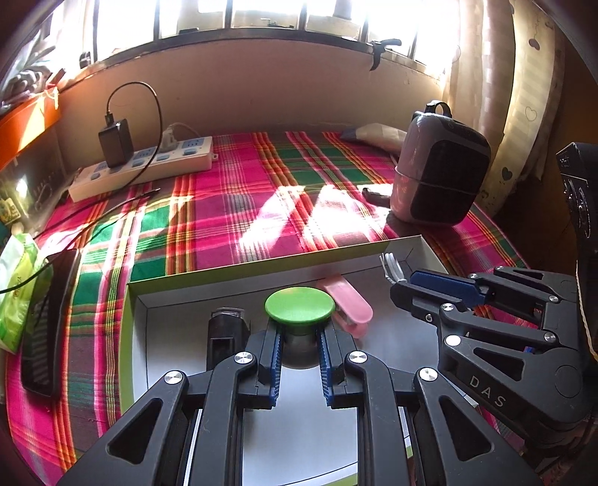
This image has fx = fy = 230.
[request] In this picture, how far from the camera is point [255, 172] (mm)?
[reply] 293 mm
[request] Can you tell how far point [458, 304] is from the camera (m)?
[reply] 0.103 m
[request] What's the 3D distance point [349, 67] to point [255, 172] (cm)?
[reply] 32.6 cm
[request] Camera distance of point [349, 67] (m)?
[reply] 0.354 m
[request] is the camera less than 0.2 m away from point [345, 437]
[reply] yep
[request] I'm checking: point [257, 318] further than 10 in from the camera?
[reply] nope
